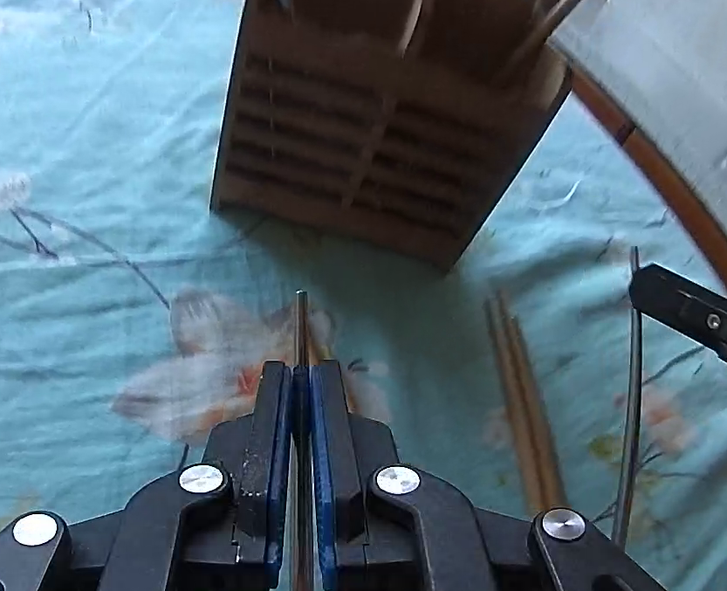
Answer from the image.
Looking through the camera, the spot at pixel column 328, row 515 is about 7.2 centimetres away.
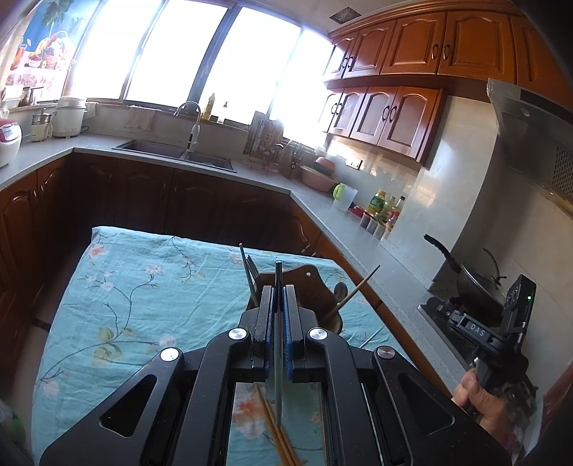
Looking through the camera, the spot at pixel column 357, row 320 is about 53.7 centimetres away.
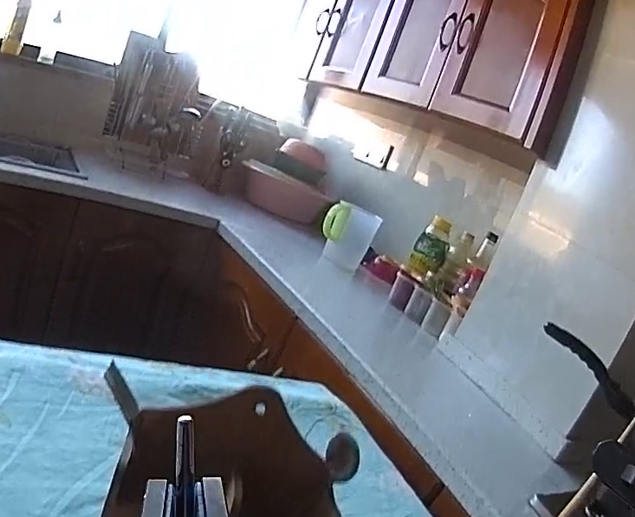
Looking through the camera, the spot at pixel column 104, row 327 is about 130.8 centimetres away.
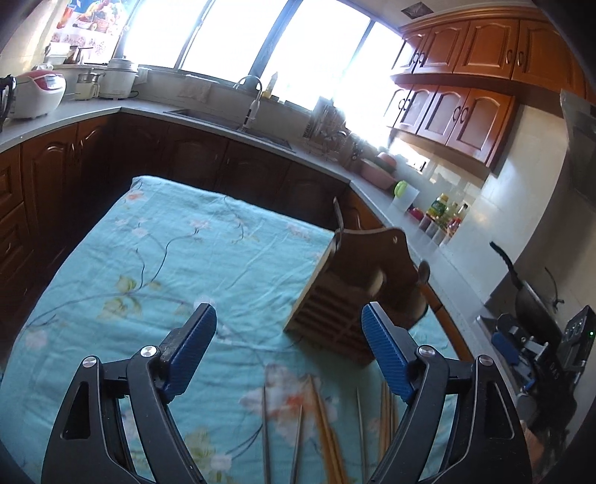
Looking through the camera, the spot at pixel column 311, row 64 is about 143.4 centimetres away.
